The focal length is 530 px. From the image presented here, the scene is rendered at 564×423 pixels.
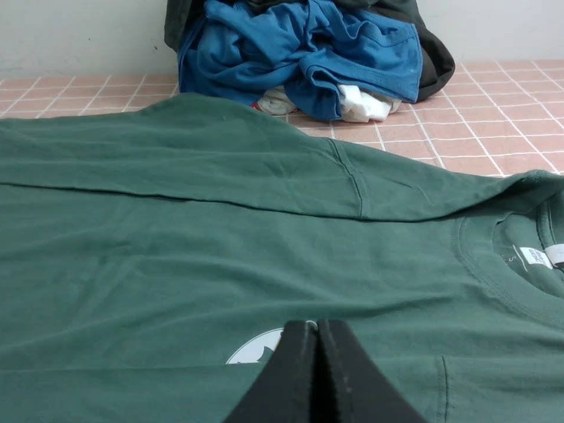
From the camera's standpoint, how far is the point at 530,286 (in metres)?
0.356

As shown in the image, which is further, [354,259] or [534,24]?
[534,24]

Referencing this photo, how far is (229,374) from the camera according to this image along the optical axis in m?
0.301

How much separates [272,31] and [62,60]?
365mm

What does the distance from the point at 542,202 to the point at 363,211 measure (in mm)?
142

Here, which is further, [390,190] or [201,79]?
[201,79]

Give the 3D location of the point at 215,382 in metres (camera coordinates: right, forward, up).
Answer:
(-0.037, 0.298, -0.095)

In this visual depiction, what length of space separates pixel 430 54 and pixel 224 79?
253 mm

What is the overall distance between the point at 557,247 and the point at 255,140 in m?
0.286

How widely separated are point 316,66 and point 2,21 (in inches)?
18.22

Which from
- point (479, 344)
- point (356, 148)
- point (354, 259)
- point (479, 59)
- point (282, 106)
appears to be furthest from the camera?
point (479, 59)

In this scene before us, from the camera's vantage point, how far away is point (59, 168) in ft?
1.636

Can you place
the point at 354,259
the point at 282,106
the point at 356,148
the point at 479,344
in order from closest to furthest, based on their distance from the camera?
the point at 479,344 < the point at 354,259 < the point at 356,148 < the point at 282,106

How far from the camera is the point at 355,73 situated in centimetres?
58.6

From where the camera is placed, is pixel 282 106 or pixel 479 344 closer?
pixel 479 344

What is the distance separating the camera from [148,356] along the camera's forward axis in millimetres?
318

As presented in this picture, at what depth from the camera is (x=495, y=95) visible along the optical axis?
663 millimetres

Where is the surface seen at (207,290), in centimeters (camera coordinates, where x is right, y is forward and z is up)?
(-5.1, 36.5, -5.4)

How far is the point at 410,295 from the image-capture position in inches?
13.74

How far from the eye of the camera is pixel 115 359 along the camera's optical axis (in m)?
0.318

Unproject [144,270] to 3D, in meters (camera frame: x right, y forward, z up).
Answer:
(-0.099, 0.386, -0.043)

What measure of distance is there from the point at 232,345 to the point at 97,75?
58.1 centimetres

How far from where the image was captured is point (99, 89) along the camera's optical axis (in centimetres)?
72.8
